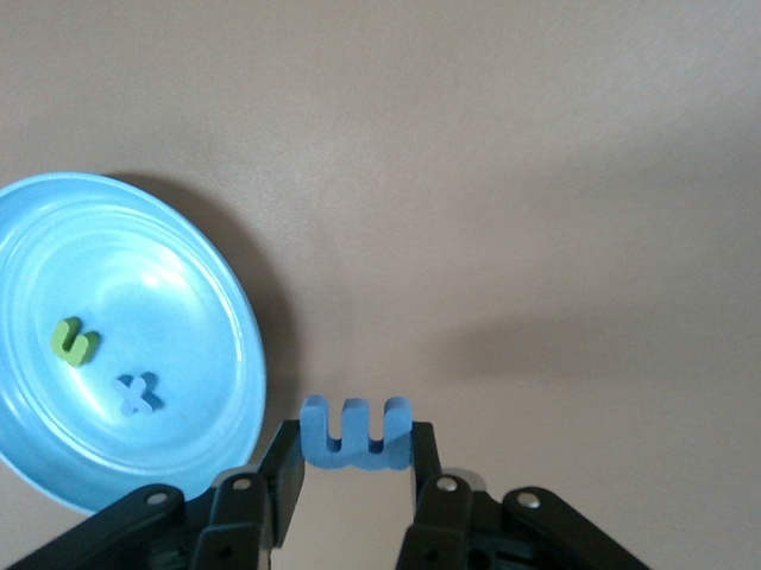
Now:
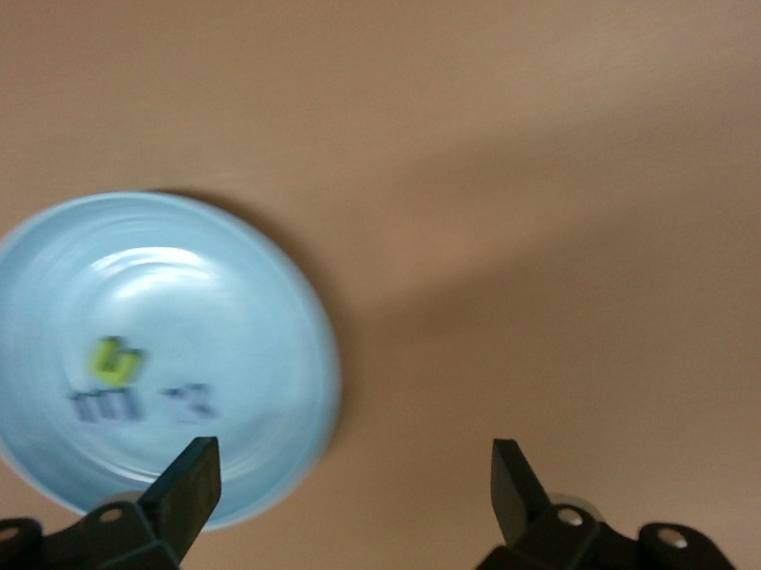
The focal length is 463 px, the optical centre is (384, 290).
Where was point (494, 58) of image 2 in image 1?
[461, 28]
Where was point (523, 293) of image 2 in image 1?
[493, 306]
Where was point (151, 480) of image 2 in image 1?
[107, 463]
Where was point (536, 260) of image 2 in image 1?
[509, 268]
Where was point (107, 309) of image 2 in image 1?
[70, 289]
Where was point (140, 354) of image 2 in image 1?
[97, 337]
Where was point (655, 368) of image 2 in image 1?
[660, 412]
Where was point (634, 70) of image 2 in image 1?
[640, 38]
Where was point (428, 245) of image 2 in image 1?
[383, 243]
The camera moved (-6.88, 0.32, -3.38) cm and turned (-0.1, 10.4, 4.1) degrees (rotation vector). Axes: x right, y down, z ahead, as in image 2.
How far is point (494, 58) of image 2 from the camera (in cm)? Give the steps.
Match in image 1: (461, 28)
Lens distortion: small
With the camera's turn undone = (461, 28) rotated by (0.1, -10.4, -4.1) degrees = (358, 28)
Shift in x = 358 − 494 = -136 px
Pixels from centre = 358 − 384 = -26 px
Depth = (focal length × move right − pixels from centre × move ahead) ÷ shift = (463 × (-6.88) − (-26) × (-3.38)) ÷ (-136) = (-3185.44 − 87.88) ÷ (-136) = -3273.32 ÷ (-136) = 24.1 cm
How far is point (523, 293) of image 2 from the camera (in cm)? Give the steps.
Match in image 1: (493, 306)
Lens distortion: small
With the camera's turn undone = (493, 306) rotated by (0.1, -10.4, -4.1) degrees = (408, 300)
Shift in x = 408 − 523 = -115 px
Pixels from centre = 408 − 384 = 24 px
Depth = (focal length × move right − pixels from centre × move ahead) ÷ shift = (463 × (-6.88) − 24 × (-3.38)) ÷ (-115) = (-3185.44 − (-81.12)) ÷ (-115) = -3104.32 ÷ (-115) = 27.0 cm
